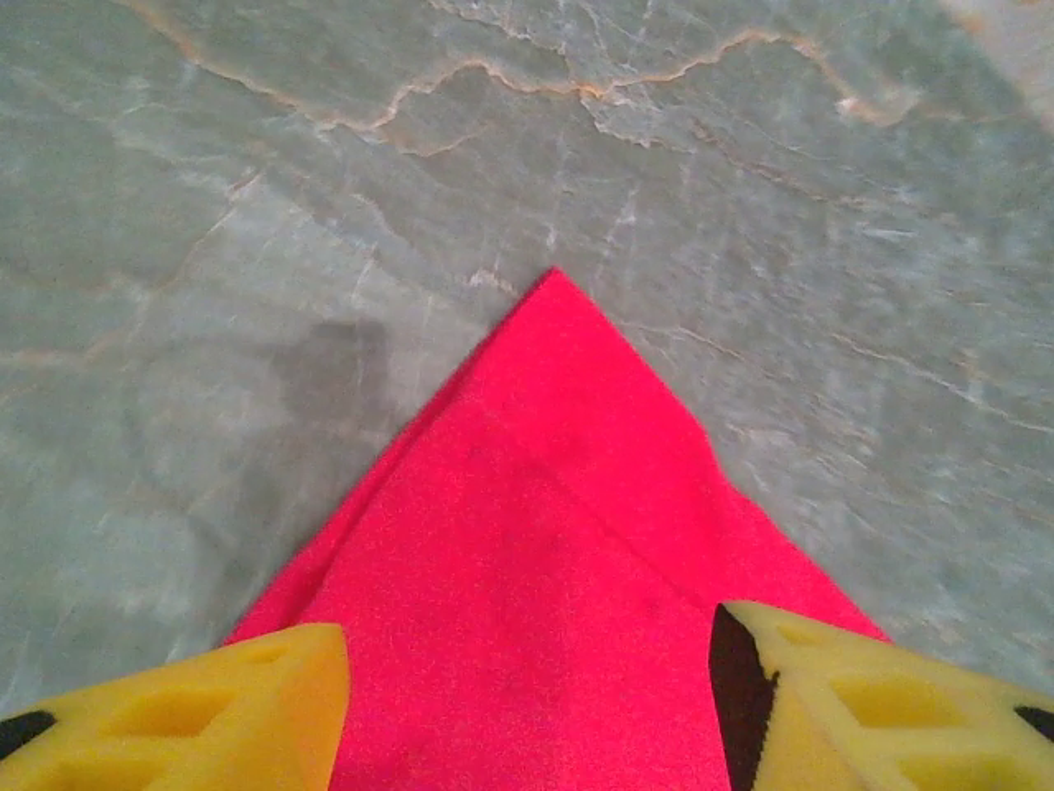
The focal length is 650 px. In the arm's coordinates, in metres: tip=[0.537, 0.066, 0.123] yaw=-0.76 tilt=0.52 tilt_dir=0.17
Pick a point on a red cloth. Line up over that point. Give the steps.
Red cloth: at (529, 564)
Going straight down, the gripper lands at: (420, 507)
Gap right in the image ≈ 0.032 m
Gap up in the image ≈ -0.019 m
Image right, in the arm's axes = (cos(yaw), sin(yaw)) = (cos(-0.76), sin(-0.76)) = (0.725, -0.689)
Image up, in the arm's axes = (-sin(yaw), cos(yaw)) = (0.689, 0.725)
Move = gap right · image right + gap up · image up = 0.032 · (0.725, -0.689) + (-0.019) · (0.689, 0.725) = (0.010, -0.036) m
Target = tip + move = (0.537, 0.066) + (0.010, -0.036) = (0.547, 0.030) m
Distance to move = √(0.010² + (-0.036)²) = 0.037 m
Lined up already (within 0.02 m)? 0.037 ≥ 0.02, so no
